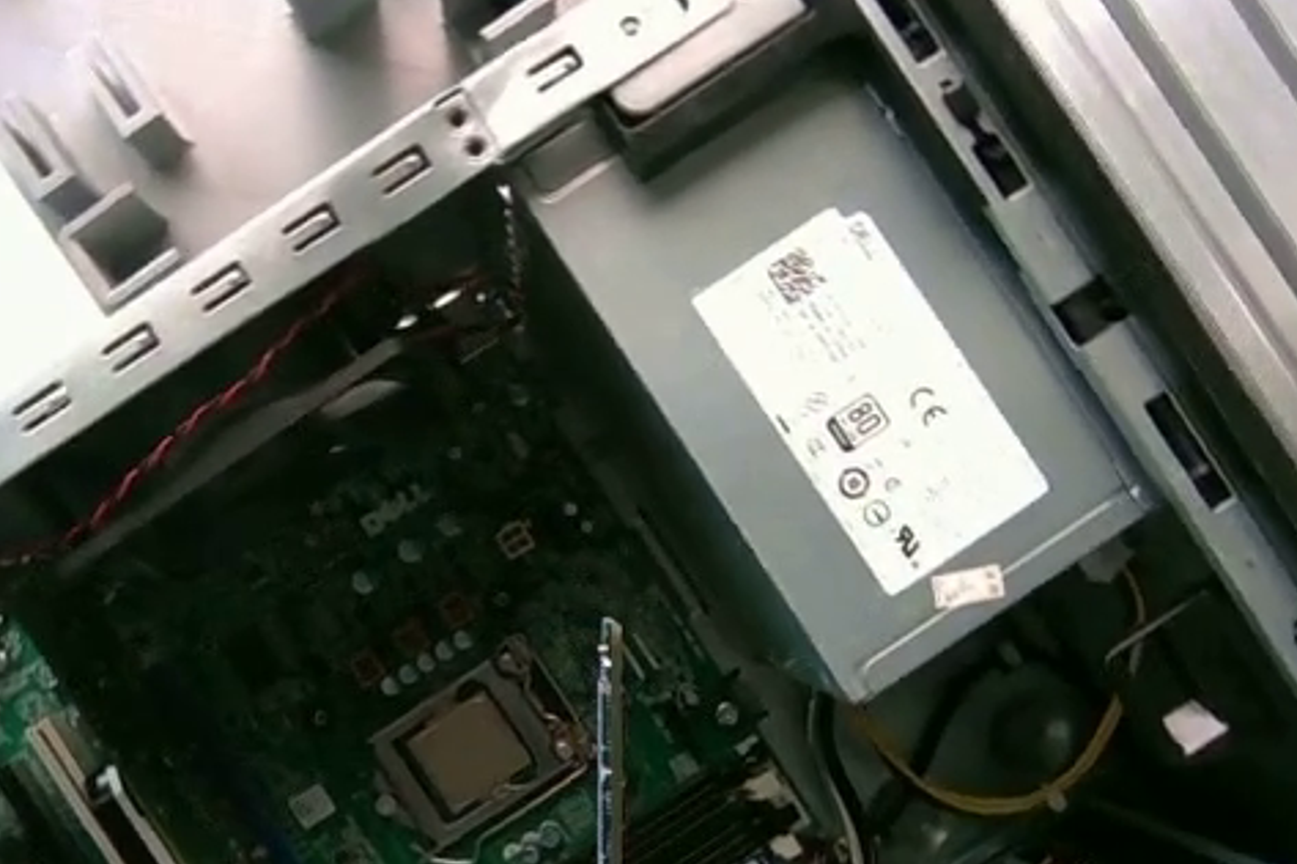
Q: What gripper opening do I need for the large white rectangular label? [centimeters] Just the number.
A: 4
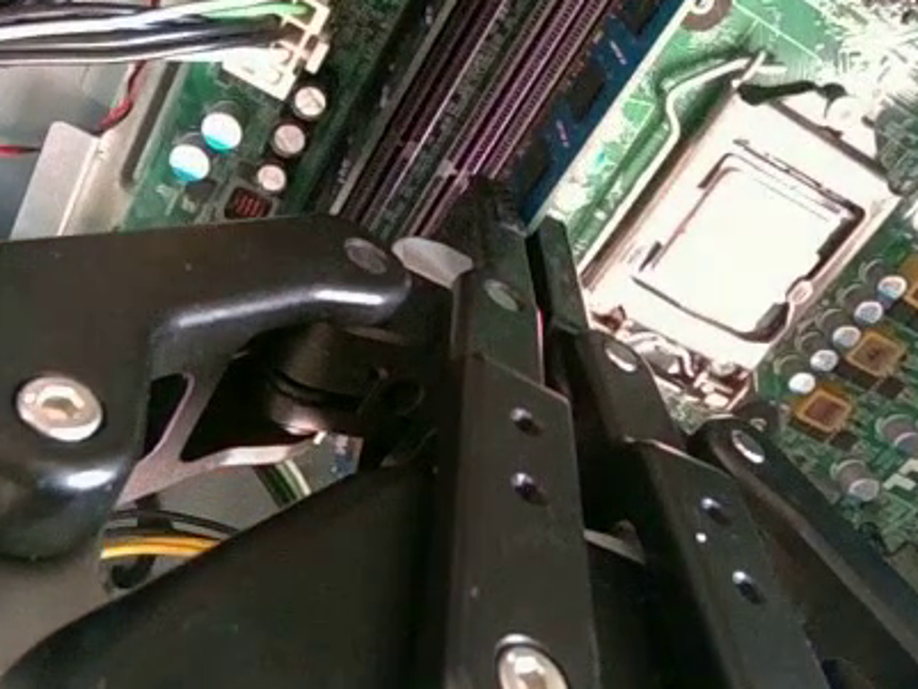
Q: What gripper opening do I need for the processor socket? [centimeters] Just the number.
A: 6
